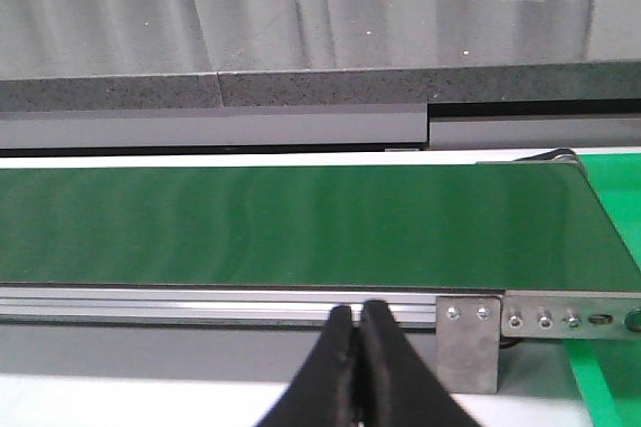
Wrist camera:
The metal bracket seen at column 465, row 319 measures 3.2 cm across.
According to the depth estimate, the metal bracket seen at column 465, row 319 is 28.7 cm from the camera.
